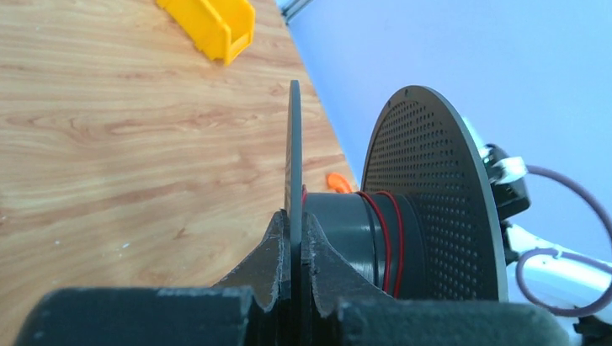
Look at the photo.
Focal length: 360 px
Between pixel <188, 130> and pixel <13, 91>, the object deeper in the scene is pixel <188, 130>.
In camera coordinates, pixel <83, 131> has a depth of 17.0 inches.
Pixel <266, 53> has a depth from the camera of 31.9 inches.
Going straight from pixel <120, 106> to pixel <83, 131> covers 2.7 inches.
